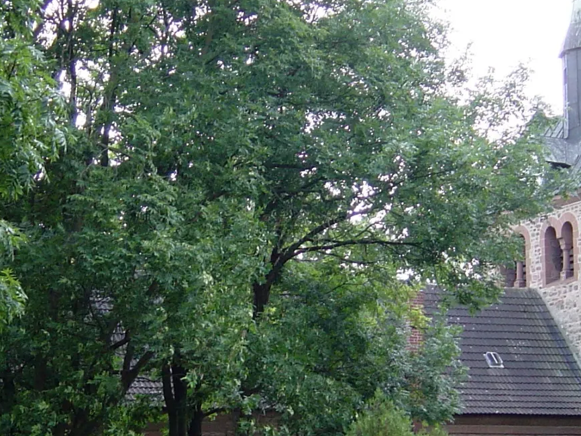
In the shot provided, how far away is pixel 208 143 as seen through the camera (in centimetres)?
1771

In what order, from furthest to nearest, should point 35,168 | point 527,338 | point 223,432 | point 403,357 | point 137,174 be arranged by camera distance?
point 527,338 > point 223,432 > point 403,357 > point 137,174 > point 35,168

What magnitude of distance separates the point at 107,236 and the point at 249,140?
103 inches

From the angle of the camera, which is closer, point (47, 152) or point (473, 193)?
point (47, 152)

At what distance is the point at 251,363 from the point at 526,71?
6487 mm

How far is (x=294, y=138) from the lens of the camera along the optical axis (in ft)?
59.8

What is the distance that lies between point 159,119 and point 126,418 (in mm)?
5695

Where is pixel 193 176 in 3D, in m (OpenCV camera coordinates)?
(-1.33, -0.56, 17.47)

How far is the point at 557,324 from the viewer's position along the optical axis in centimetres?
3310

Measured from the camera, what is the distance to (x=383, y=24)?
19337mm

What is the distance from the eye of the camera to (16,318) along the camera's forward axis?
16.4 meters

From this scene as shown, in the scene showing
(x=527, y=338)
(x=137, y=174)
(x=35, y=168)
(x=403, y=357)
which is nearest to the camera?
(x=35, y=168)

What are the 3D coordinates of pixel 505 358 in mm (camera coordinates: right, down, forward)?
(5279, 3461, 31431)

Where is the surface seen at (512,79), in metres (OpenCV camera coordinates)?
(3.47, -2.16, 20.35)

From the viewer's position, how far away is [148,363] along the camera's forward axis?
1862 cm

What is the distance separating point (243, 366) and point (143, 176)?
117 inches

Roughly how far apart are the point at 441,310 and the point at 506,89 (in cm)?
366

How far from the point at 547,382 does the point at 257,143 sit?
15.4 m

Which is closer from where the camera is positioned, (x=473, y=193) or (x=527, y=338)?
(x=473, y=193)

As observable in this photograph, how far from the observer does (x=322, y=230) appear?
20446 mm

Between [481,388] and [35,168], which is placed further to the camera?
[481,388]

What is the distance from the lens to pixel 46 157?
46.5 ft

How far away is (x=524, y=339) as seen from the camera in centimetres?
3222
